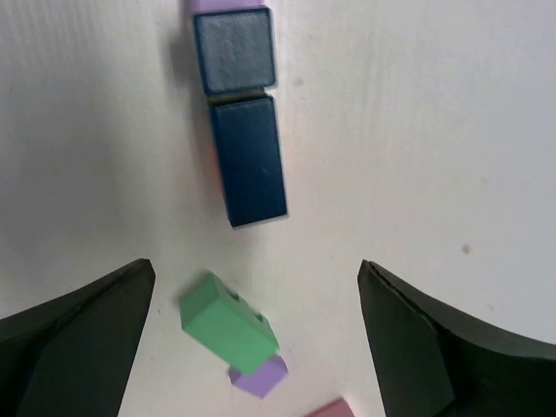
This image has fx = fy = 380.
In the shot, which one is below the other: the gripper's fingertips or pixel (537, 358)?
pixel (537, 358)
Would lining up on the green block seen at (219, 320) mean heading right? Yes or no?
no
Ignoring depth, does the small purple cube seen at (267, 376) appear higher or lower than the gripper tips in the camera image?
lower
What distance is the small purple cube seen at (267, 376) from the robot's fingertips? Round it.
0.15 m
